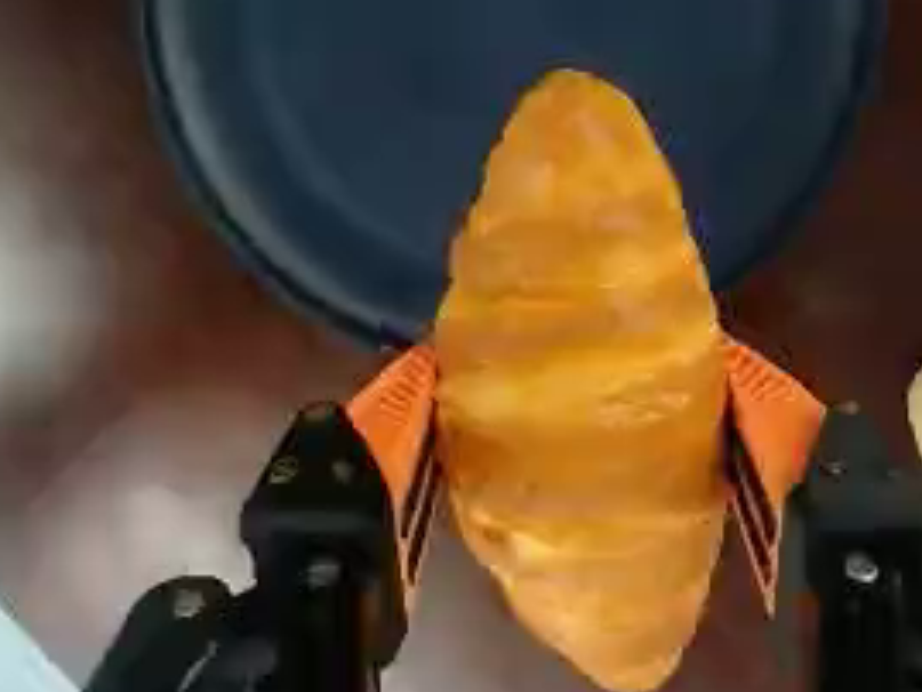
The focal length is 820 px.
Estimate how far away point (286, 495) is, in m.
0.124
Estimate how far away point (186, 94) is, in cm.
29.8
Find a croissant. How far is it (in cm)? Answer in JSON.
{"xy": [580, 344], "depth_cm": 15.1}
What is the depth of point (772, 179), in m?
0.277
